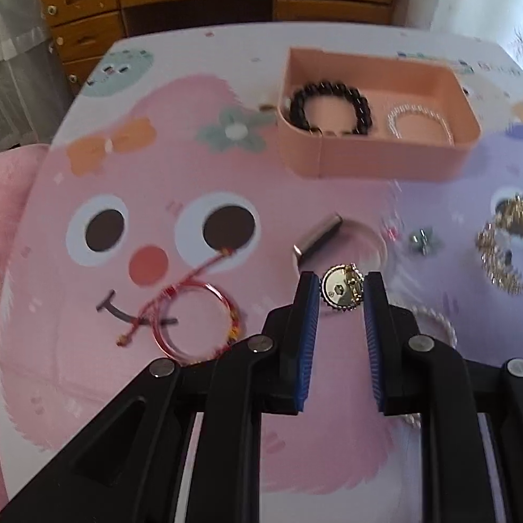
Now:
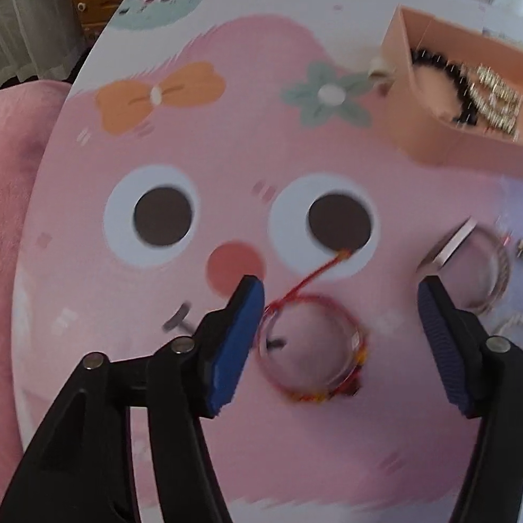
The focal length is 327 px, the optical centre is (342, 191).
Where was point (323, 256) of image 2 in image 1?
[212, 253]
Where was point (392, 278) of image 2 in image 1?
[268, 270]
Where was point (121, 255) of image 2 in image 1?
[75, 258]
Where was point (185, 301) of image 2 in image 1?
[111, 289]
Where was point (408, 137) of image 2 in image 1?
[288, 154]
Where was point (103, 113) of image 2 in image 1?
[72, 161]
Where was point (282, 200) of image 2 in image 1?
[186, 214]
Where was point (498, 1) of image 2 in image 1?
[433, 25]
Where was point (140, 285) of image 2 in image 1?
[85, 278]
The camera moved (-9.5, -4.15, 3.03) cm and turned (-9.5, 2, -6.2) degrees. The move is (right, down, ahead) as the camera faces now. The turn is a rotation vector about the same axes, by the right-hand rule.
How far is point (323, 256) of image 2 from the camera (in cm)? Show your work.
Match in image 1: (212, 253)
Lens distortion: too large to triangulate
Estimated depth ~ 19.4 cm
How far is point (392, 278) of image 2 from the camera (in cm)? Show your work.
Match in image 1: (268, 270)
Lens distortion: small
Without the rotation = (268, 270) rotated by (9.5, -2, 6.2) degrees = (253, 206)
Disparity in x = 253 - 392 = -139 px
Pixels from centre = 253 - 342 = -89 px
Depth = (focal length * move right - pixels from centre * move ahead) / disparity = (327 * (-9.5) - (-89) * 3.03) / (-139) = (-3106.5 - (-269.67)) / (-139) = -2836.83 / (-139) = 20.4 cm
